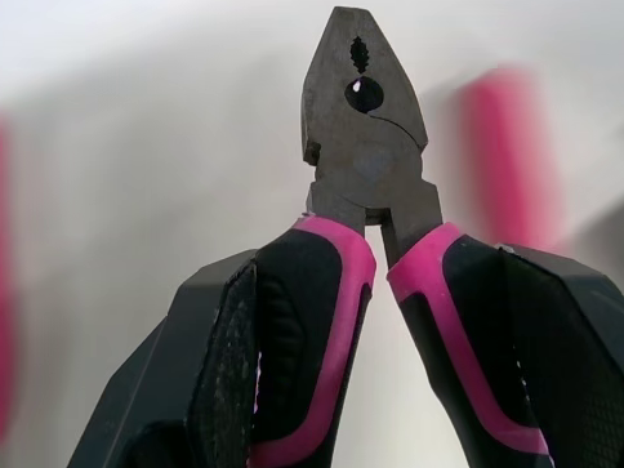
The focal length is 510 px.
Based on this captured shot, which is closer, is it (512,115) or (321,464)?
(321,464)

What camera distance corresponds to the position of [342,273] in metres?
0.088

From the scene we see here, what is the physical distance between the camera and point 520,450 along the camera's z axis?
0.078 m

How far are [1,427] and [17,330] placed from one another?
0.027 m

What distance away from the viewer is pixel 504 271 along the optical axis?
0.296 feet

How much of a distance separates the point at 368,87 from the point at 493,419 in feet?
0.260

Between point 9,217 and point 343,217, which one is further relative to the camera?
point 9,217

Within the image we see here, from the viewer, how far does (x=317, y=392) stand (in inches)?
3.17

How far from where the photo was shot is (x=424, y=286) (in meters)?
0.089

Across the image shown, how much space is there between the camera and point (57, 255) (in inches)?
6.55

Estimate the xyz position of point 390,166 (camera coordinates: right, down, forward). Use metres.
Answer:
(0.017, -0.014, 0.108)

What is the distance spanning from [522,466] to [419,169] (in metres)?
0.059

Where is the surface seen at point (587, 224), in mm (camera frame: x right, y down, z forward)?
(101, -3, 180)

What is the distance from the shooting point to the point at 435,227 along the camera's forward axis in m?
0.100

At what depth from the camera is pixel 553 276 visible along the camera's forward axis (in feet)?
0.240

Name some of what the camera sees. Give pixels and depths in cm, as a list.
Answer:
- pliers [365, 129]: 11.3 cm

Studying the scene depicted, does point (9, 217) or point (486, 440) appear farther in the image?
point (9, 217)

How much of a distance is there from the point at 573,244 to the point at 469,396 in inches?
4.60
